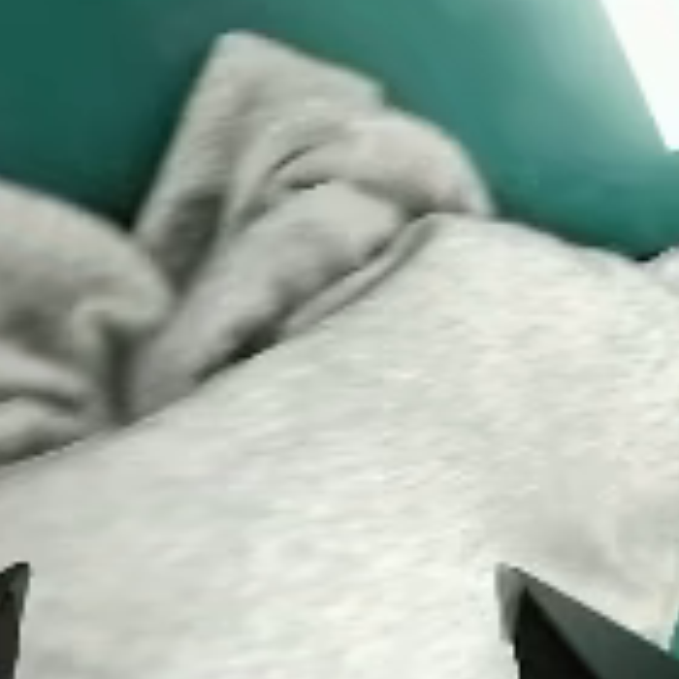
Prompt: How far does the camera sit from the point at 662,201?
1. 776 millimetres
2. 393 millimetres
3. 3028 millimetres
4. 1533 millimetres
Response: 2. 393 millimetres

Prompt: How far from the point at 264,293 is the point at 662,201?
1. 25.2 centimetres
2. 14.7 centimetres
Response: 2. 14.7 centimetres

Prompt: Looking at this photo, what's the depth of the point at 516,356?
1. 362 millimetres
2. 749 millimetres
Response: 1. 362 millimetres

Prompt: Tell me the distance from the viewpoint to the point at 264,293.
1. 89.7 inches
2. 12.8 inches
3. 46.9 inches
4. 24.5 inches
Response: 2. 12.8 inches

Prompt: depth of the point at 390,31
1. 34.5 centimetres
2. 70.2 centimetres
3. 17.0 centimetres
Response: 1. 34.5 centimetres

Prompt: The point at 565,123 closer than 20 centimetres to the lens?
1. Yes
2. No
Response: 2. No

